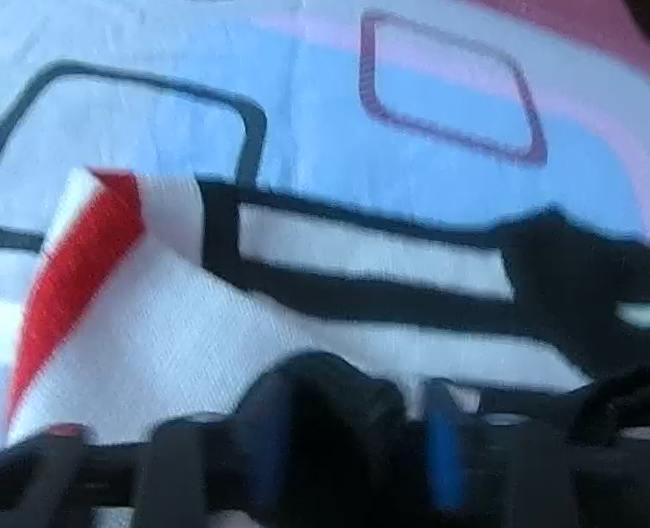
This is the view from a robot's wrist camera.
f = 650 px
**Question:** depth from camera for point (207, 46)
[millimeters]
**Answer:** Looks like 291mm.

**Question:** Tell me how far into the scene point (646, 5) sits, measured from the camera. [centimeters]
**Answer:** Roughly 287.7cm from the viewpoint.

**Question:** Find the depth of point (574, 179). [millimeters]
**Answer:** About 314mm.

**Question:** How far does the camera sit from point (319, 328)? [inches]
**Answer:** 8.1in or so.

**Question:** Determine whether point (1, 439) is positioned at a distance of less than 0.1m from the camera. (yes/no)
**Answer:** no

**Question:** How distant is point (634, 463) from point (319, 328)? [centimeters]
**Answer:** Estimated: 13.2cm.

